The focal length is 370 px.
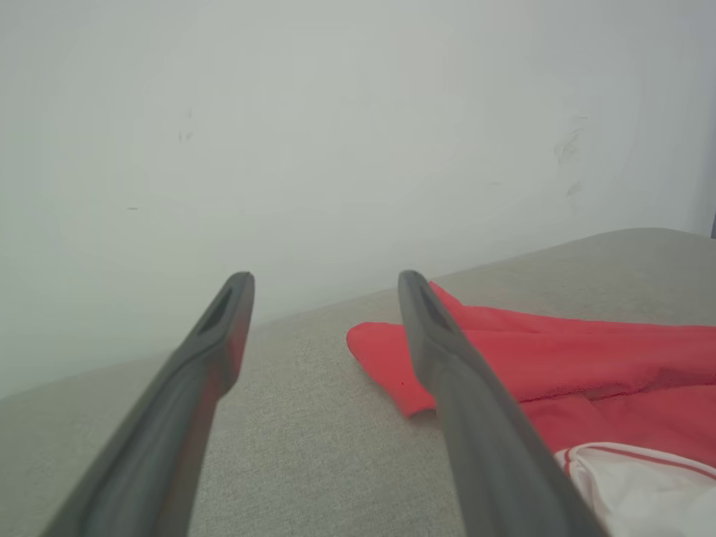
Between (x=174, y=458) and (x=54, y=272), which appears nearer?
(x=174, y=458)

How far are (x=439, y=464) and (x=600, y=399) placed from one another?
5.04 inches

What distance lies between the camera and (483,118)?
2.257 feet

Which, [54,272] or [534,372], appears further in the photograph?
[54,272]

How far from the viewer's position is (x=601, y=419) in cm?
25.4

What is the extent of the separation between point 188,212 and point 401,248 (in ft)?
1.30

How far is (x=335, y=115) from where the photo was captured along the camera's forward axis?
604 millimetres

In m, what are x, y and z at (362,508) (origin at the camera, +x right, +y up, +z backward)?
(0.003, -0.157, -0.238)

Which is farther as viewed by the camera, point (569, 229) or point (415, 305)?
point (569, 229)

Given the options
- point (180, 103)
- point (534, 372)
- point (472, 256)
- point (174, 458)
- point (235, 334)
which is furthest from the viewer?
point (472, 256)

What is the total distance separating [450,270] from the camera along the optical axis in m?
0.77

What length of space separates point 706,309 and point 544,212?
449mm

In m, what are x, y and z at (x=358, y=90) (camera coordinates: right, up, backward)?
(0.000, 0.301, -0.603)

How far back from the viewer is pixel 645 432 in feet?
0.79

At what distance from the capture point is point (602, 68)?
0.73 m

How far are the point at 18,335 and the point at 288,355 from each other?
51.4 cm

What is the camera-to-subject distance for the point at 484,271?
1.759 feet

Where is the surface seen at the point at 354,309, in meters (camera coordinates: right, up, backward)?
(-0.006, -0.055, -0.491)

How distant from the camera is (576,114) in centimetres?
74.7

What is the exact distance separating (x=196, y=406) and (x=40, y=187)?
0.64m

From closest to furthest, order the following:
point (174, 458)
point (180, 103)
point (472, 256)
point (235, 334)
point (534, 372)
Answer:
point (174, 458) → point (235, 334) → point (534, 372) → point (180, 103) → point (472, 256)

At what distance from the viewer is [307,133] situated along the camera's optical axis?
1.967 ft

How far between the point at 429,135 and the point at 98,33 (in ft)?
1.78
